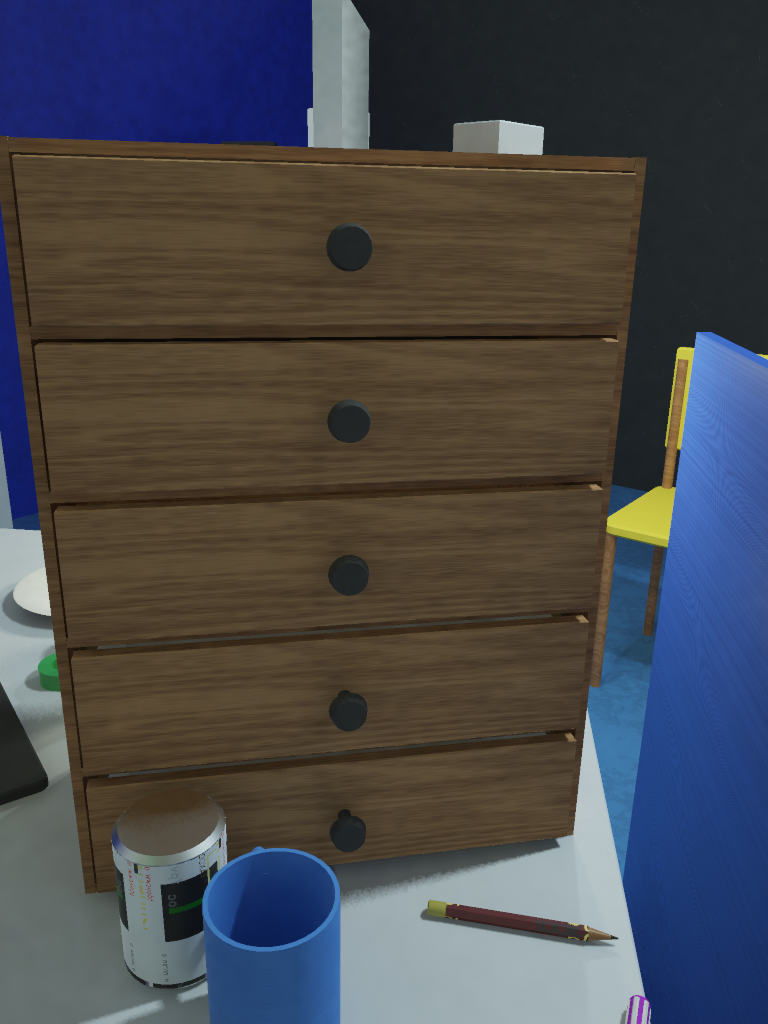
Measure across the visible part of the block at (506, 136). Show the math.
True size ~ 6.8 cm
Edge pixels: (453, 135), (542, 138)
Size in pixels = sqrt((542 - 453)**2 + (138 - 135)**2) = 89 px
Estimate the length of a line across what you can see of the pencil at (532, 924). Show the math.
True size ~ 13.9 cm
Edge pixels: (427, 907), (618, 938)
Size in pixels = sqrt((618 - 427)**2 + (938 - 907)**2) = 193 px
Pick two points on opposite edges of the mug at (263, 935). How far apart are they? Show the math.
True size ~ 7.8 cm
Edge pixels: (204, 935), (339, 935)
Size in pixels = 339 - 204 = 135 px
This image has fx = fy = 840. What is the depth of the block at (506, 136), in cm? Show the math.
Distance = focal length * true size / size in pixels = 840 * 6.8 / 89 = 64.2 cm
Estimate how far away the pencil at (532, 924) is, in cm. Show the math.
Distance = focal length * true size / size in pixels = 840 * 13.9 / 193 = 60.5 cm
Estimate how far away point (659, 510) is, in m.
2.187
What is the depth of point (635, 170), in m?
0.546
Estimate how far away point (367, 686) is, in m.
0.620
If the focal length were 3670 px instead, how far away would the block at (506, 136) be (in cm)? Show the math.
Distance = focal length * true size / size in pixels = 3670 * 6.8 / 89 = 280.4 cm
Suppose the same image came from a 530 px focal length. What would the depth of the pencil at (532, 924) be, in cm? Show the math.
Distance = focal length * true size / size in pixels = 530 * 13.9 / 193 = 38.2 cm
